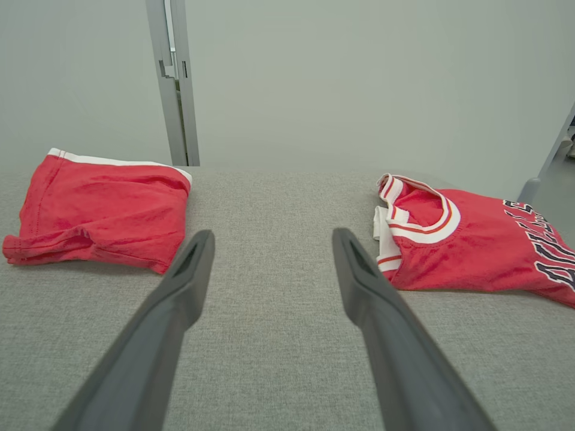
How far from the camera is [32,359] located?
0.186m

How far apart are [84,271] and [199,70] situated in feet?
1.909

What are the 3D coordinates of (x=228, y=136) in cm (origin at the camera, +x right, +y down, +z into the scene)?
(-15.7, -20.8, 76.9)

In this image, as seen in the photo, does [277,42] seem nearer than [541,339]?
No

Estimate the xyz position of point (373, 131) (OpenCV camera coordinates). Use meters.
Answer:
(0.222, -0.221, 0.796)

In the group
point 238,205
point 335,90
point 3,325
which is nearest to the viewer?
point 3,325

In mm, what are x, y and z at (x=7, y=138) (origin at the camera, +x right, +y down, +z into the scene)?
(-762, -210, 717)

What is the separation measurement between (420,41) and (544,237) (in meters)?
0.552

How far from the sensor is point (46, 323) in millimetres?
208

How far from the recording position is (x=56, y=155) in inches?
12.36

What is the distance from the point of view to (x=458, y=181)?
0.894 meters

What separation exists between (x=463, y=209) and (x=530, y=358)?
6.14 inches

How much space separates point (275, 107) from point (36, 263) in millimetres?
617

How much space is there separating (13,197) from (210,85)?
486 mm

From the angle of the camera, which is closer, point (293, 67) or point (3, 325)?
point (3, 325)

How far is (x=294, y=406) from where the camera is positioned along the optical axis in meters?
0.188

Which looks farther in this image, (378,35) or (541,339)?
(378,35)

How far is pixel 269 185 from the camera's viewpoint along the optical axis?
42.8 cm

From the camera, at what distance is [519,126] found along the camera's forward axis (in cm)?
81.9

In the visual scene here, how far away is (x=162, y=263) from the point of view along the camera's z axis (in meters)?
0.252

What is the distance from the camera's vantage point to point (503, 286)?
0.280m

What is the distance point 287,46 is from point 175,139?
36.1 centimetres

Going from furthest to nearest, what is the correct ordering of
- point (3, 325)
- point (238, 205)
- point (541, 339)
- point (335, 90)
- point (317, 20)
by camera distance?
point (335, 90) > point (317, 20) > point (238, 205) > point (541, 339) > point (3, 325)
